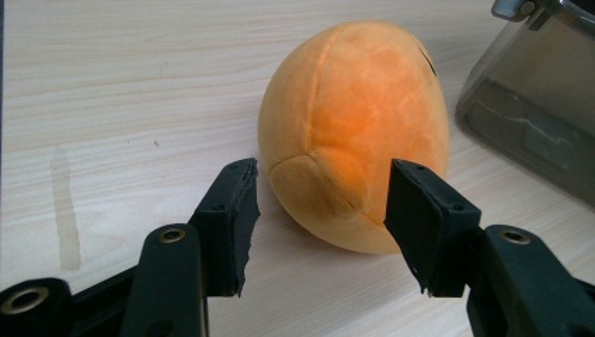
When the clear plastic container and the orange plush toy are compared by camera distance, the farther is the clear plastic container.
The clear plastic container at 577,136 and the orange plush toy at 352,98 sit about 35.3 centimeters from each other.
